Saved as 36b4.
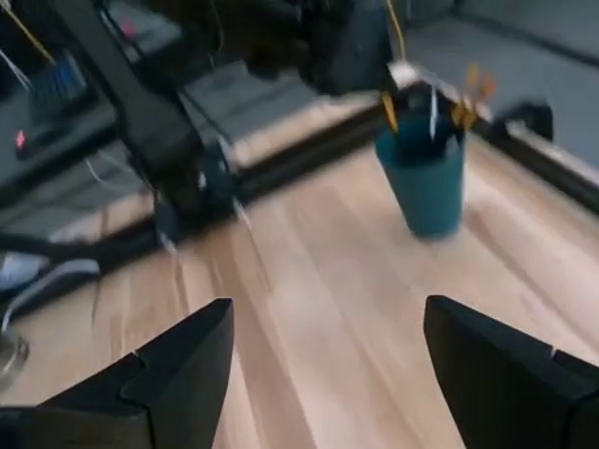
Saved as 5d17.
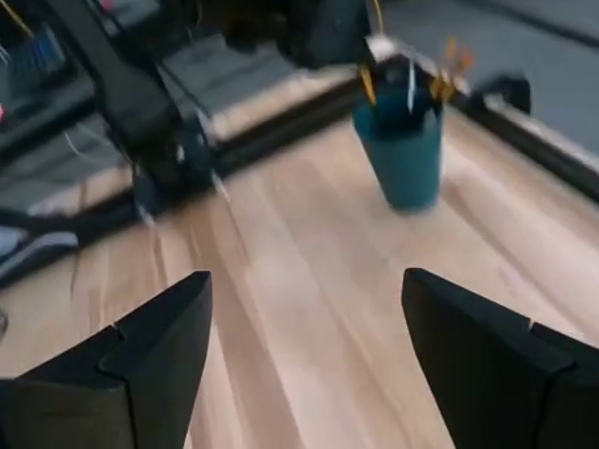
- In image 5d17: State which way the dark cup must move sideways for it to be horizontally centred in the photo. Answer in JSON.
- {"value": "left"}
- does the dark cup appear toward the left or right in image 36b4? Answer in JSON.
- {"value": "right"}
